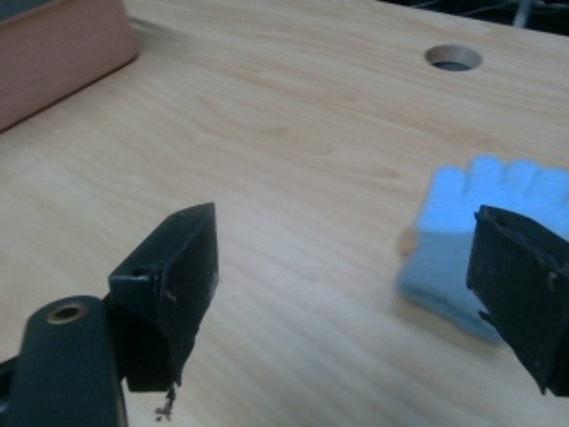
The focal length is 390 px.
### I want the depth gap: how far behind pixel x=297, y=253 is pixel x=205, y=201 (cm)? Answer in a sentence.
Pixel x=205, y=201 is 3.4 centimeters farther back.

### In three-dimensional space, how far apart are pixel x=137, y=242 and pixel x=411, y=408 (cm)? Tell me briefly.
Approximately 17.1 centimeters.

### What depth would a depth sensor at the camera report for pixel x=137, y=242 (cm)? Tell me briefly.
23.3 centimeters from the camera.

